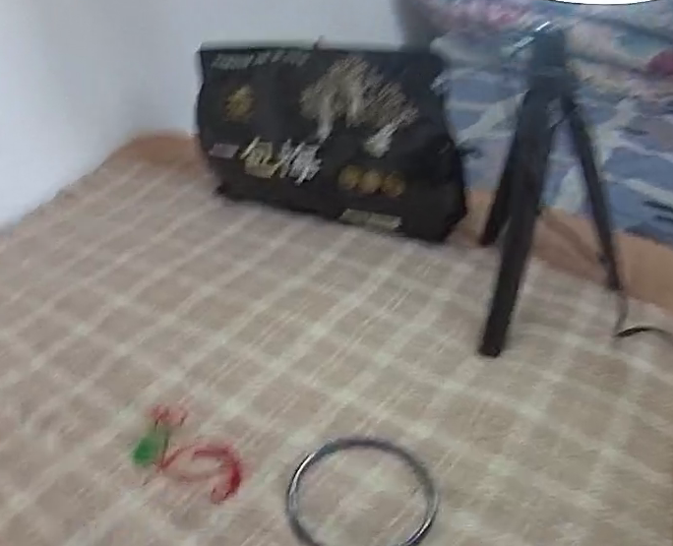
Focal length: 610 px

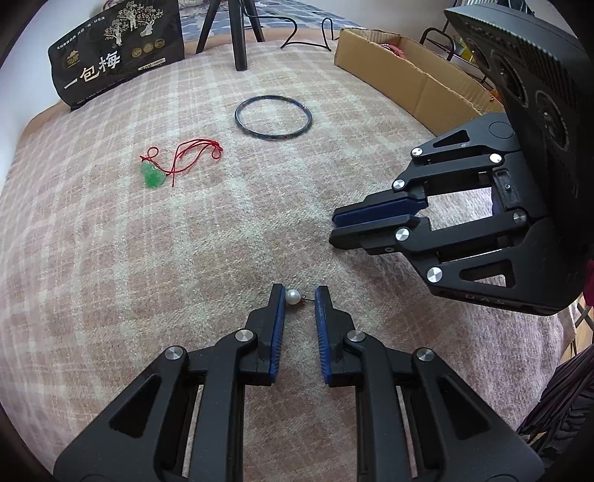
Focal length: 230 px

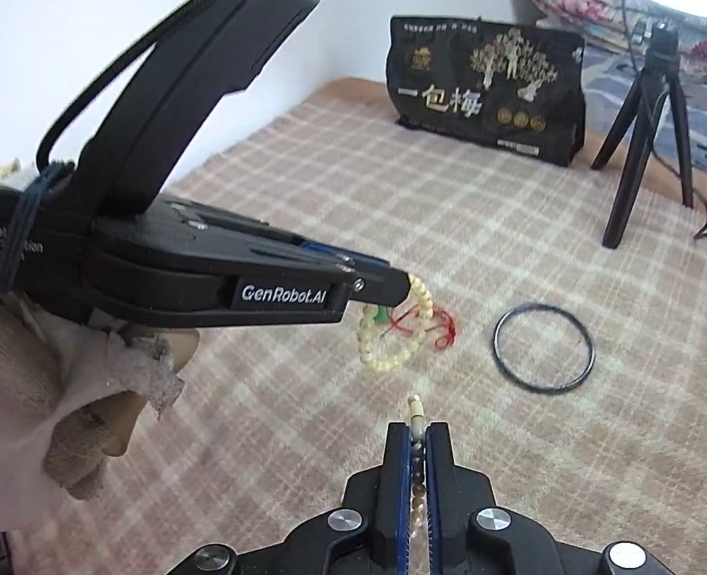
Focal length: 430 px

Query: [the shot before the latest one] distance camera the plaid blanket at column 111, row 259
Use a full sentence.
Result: The camera is separated from the plaid blanket at column 111, row 259 by 11.6 centimetres.
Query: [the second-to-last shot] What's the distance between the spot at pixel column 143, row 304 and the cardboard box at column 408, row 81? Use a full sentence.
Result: The actual distance between the spot at pixel column 143, row 304 and the cardboard box at column 408, row 81 is close to 31.6 centimetres.
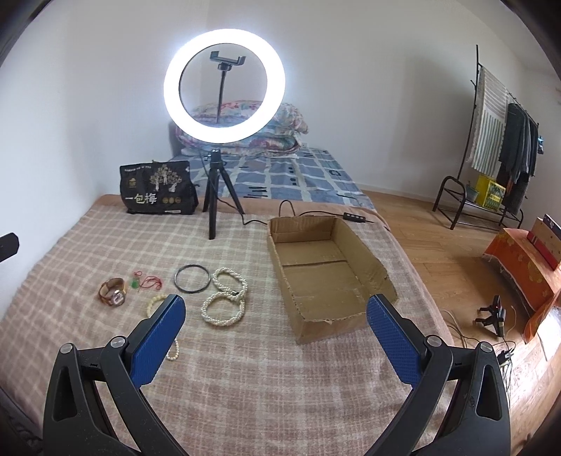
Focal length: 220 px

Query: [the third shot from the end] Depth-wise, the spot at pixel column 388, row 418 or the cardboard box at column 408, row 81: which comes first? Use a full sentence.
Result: In the depth comparison of the spot at pixel column 388, row 418 and the cardboard box at column 408, row 81, the closer one is the spot at pixel column 388, row 418.
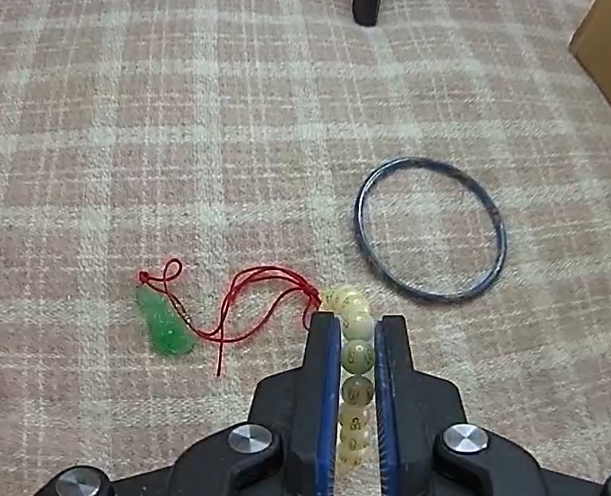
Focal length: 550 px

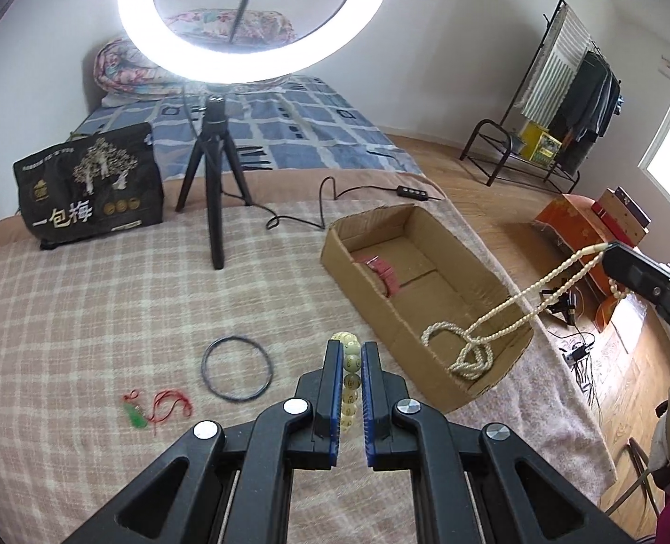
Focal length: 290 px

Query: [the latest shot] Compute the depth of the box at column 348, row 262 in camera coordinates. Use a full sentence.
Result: The distance from the camera to the box at column 348, row 262 comes out to 31.4 centimetres.
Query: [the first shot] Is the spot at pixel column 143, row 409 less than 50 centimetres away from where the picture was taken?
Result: Yes.
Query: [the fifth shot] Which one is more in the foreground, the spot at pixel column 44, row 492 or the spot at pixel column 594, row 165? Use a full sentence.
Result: Of the spot at pixel column 44, row 492 and the spot at pixel column 594, row 165, the one in front from the camera's view is the spot at pixel column 44, row 492.
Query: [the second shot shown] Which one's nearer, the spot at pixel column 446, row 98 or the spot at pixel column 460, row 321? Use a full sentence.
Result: In the depth comparison of the spot at pixel column 446, row 98 and the spot at pixel column 460, row 321, the closer one is the spot at pixel column 460, row 321.
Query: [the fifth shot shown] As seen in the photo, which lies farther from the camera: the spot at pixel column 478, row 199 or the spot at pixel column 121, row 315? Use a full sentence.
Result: Comparing the spot at pixel column 478, row 199 with the spot at pixel column 121, row 315, the object at greater depth is the spot at pixel column 478, row 199.
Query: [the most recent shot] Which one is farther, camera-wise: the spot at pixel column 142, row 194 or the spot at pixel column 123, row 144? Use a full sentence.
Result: Of the spot at pixel column 142, row 194 and the spot at pixel column 123, row 144, the camera is farther from the spot at pixel column 142, row 194.
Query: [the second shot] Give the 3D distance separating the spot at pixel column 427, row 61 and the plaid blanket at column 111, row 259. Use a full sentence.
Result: The direct distance between the spot at pixel column 427, row 61 and the plaid blanket at column 111, row 259 works out to 49.8 centimetres.
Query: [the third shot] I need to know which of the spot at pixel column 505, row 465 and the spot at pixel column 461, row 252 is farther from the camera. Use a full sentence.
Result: Of the spot at pixel column 505, row 465 and the spot at pixel column 461, row 252, the camera is farther from the spot at pixel column 461, row 252.
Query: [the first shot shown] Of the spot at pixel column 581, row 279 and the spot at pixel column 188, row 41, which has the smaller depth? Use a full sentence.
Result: Between the spot at pixel column 188, row 41 and the spot at pixel column 581, row 279, the nearer to the camera turns out to be the spot at pixel column 581, row 279.
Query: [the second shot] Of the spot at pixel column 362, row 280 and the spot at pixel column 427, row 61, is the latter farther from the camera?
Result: Yes.
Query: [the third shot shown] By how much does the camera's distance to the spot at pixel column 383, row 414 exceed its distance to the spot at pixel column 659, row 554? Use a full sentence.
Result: Seen from the camera, the spot at pixel column 383, row 414 lies further off than the spot at pixel column 659, row 554 by about 10.2 centimetres.
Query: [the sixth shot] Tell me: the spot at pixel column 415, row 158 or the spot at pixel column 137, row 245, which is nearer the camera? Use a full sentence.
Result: The nearer to the camera, of the spot at pixel column 415, row 158 and the spot at pixel column 137, row 245, is the spot at pixel column 137, row 245.
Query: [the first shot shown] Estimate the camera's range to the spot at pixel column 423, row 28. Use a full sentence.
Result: Relative to the camera, the spot at pixel column 423, row 28 sits at a depth of 113.4 centimetres.
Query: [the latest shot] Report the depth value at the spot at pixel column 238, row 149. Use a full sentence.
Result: The distance from the camera to the spot at pixel column 238, row 149 comes out to 56.8 centimetres.
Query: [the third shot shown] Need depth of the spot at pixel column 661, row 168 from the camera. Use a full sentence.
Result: The distance from the camera to the spot at pixel column 661, row 168 is 38.7 centimetres.
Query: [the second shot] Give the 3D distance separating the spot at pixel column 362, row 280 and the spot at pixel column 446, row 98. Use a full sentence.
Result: The real-world distance between the spot at pixel column 362, row 280 and the spot at pixel column 446, row 98 is approximately 20.6 centimetres.
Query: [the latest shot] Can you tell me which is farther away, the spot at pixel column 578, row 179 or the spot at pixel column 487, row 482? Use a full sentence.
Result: Of the spot at pixel column 578, row 179 and the spot at pixel column 487, row 482, the one farther from the camera is the spot at pixel column 578, row 179.
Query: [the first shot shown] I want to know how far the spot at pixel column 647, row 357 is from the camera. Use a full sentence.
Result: The spot at pixel column 647, row 357 lies at roughly 34.7 centimetres from the camera.
